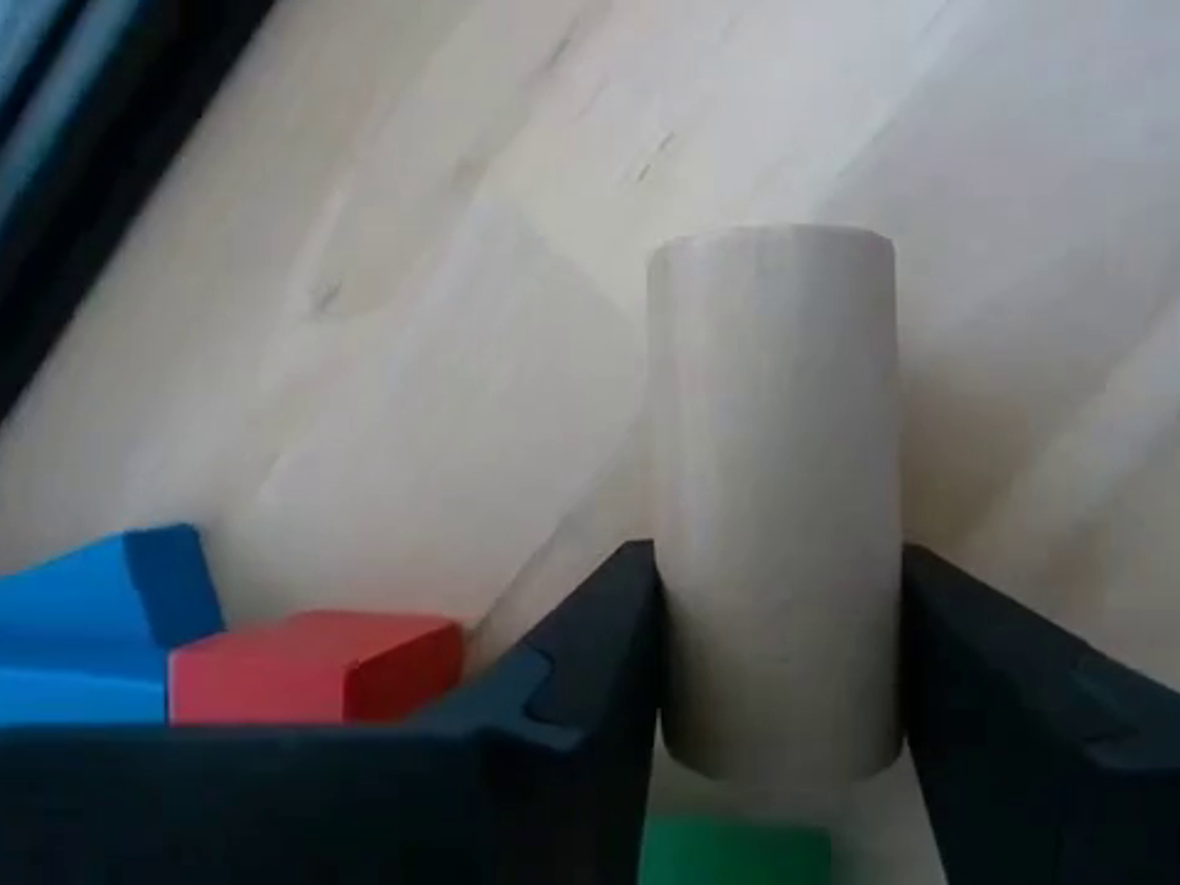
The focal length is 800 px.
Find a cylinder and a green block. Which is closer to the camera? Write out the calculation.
Cylinder: at (775, 296), depth ≈ 8.3 cm
Green block: at (699, 849), depth ≈ 11.6 cm
Compare the depths: 8.3 < 11.6
Closer to the camera: cylinder
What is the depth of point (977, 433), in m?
0.11
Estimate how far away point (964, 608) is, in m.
0.08
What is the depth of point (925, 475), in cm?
11.4
